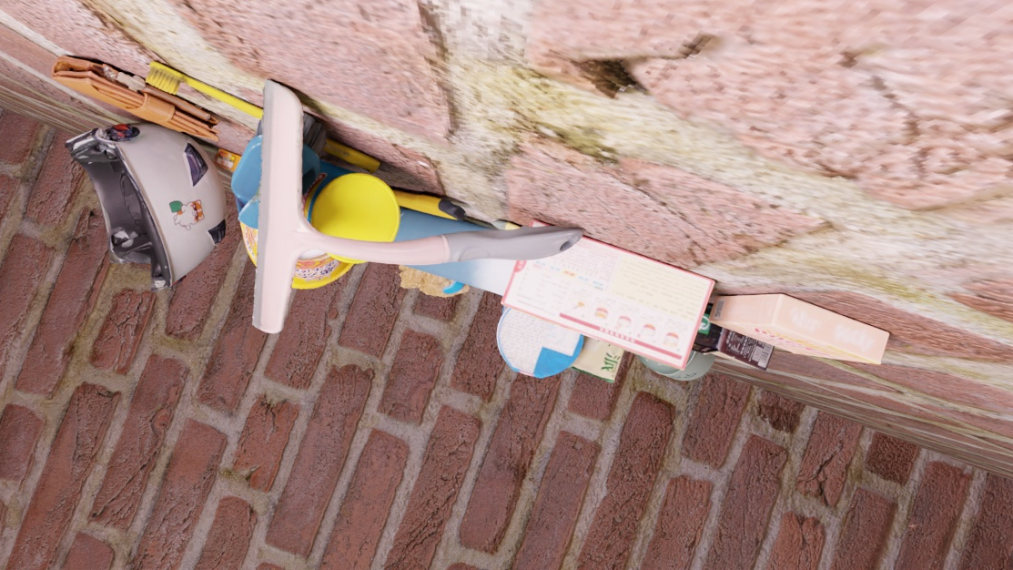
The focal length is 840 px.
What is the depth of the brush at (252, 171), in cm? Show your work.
Edge pixels: (310, 115), (247, 226)
Physical size across the line of sight ≈ 9.7 cm
Apparent size = √((310 - 247)² + (226 - 115)²) = 128 px
Distance = focal length · physical size / apparent size = 840 · 9.7 / 128 = 63.7 cm
